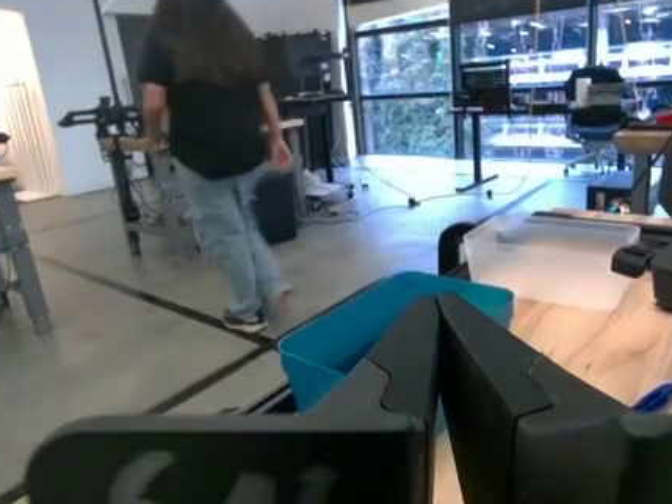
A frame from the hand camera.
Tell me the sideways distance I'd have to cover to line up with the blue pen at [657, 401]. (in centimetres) 19.7 centimetres right
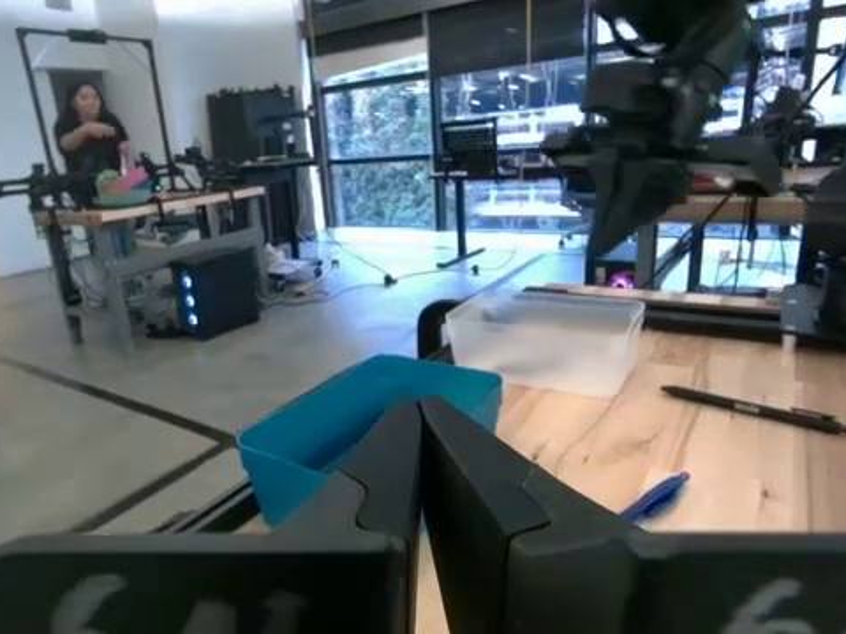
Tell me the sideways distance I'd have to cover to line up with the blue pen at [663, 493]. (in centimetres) 19.5 centimetres right
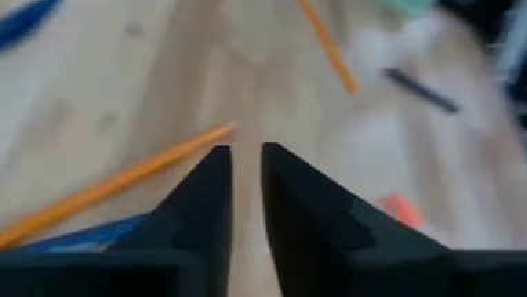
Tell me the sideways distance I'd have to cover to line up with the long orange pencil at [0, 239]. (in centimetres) 9.0 centimetres left
